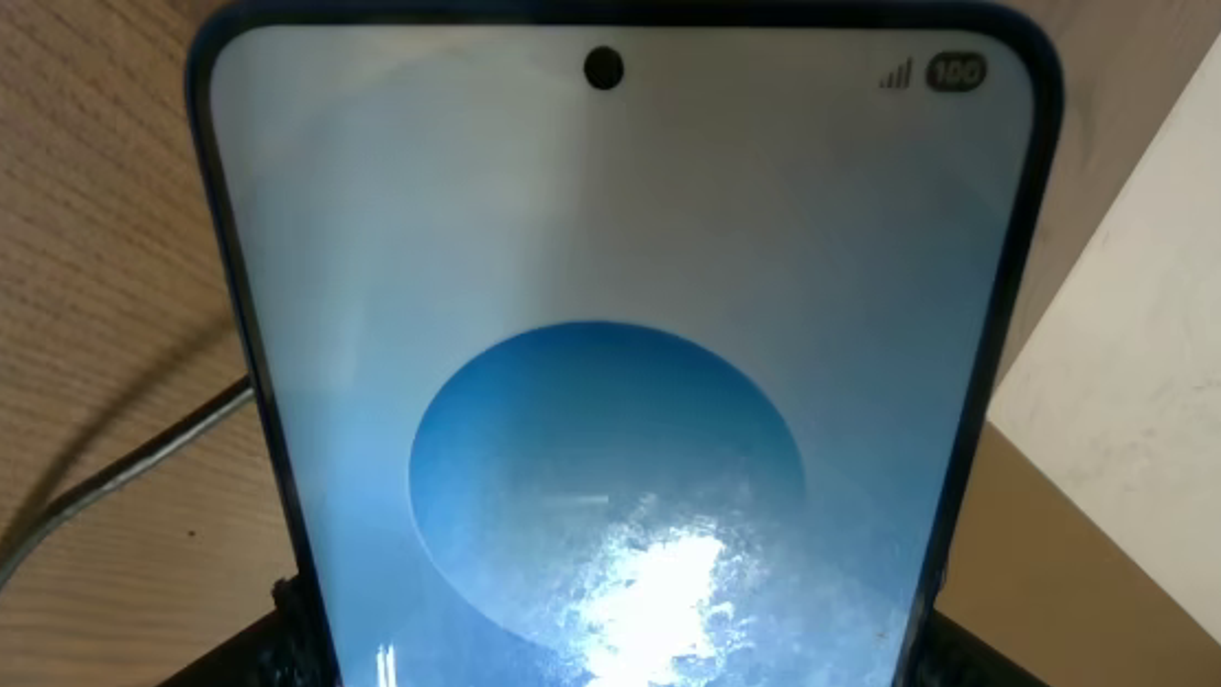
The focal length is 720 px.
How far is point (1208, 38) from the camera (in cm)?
35.0
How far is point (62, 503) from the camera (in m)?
0.153
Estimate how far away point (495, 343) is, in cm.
7.2
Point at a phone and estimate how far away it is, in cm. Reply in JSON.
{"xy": [624, 233], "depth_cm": 6.6}
